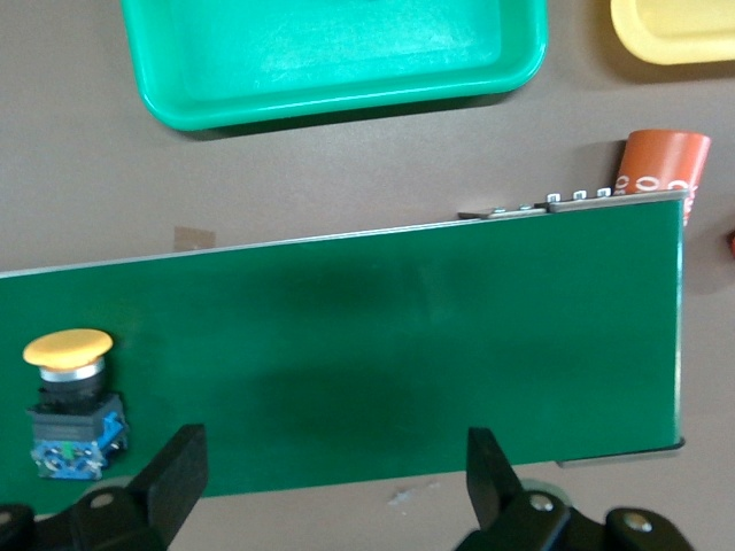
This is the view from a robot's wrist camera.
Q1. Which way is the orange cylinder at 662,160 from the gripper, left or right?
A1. right

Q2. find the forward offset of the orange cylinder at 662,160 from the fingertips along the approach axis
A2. 11.9 centimeters

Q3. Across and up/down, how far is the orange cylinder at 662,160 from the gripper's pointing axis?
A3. 19.1 centimeters right; 11.9 centimeters up

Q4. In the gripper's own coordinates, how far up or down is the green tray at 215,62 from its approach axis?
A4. 18.5 centimeters up

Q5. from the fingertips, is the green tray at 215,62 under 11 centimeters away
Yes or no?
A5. no

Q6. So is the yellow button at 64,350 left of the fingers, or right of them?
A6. left

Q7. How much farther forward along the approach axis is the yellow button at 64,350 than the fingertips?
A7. 7.2 centimeters

